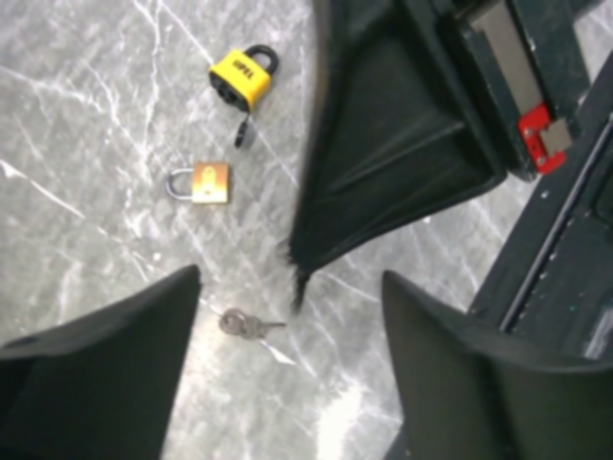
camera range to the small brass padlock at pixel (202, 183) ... 33.3 cm.
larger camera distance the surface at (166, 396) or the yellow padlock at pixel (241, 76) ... The yellow padlock at pixel (241, 76).
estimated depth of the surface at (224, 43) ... 37.2 cm.
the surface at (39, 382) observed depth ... 6.0 cm.
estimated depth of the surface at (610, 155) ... 35.8 cm.
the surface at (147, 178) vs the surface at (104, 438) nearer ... The surface at (104, 438).
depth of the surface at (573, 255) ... 33.8 cm.
